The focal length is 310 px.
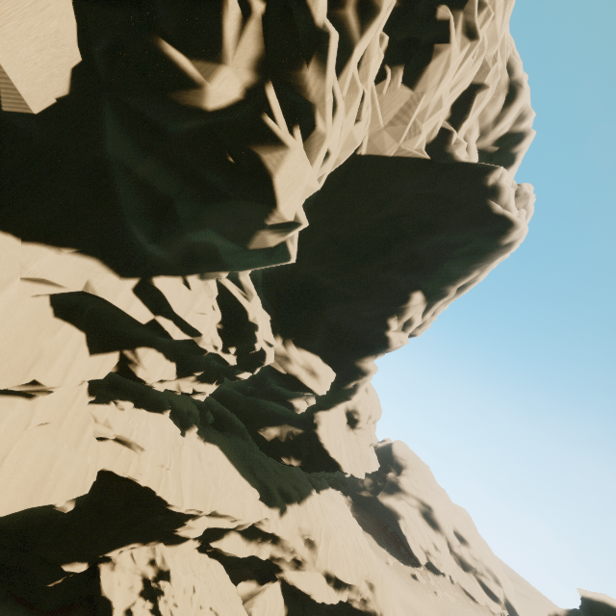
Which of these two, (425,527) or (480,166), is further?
(425,527)

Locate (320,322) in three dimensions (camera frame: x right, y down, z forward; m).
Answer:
(1.00, 1.15, 23.80)

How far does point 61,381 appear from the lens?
28.1 feet

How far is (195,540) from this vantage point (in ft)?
61.3

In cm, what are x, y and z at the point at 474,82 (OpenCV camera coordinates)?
(1039, -1405, 1917)

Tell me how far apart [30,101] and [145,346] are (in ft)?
29.4

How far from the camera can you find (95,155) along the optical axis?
272 inches

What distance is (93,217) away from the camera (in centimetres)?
759

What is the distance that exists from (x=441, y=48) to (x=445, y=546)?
280ft

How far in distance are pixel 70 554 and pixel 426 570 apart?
2754 inches

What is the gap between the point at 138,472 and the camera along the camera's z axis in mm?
13062

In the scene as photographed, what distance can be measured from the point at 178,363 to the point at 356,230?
14.4 metres

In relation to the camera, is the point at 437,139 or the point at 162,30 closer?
the point at 162,30

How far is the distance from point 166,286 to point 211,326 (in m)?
3.66

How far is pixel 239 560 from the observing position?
24266mm

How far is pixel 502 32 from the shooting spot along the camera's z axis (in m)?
19.3

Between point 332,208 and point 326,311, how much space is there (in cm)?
931

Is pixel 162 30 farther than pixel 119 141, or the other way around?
pixel 119 141

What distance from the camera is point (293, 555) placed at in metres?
25.9

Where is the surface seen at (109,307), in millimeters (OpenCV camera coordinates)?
(-6322, -15, 9797)

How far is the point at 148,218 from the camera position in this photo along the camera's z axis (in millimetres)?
7730

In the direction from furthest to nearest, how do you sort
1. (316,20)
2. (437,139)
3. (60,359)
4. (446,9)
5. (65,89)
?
(437,139)
(446,9)
(60,359)
(316,20)
(65,89)

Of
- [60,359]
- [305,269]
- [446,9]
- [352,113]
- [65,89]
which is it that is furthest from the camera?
[305,269]
